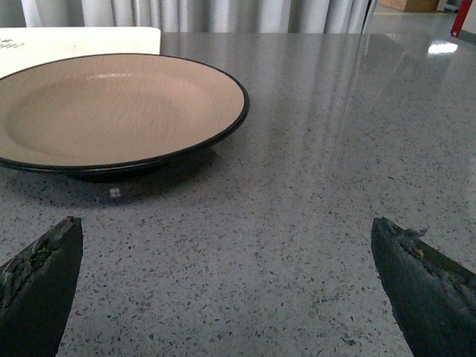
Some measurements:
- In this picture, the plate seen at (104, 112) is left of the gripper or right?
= left
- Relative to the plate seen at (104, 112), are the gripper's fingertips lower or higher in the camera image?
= lower
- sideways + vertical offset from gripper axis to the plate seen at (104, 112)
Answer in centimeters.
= 9 left, 7 down
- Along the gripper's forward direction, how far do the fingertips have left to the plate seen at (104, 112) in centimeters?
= 22
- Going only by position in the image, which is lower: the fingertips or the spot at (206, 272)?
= the spot at (206, 272)
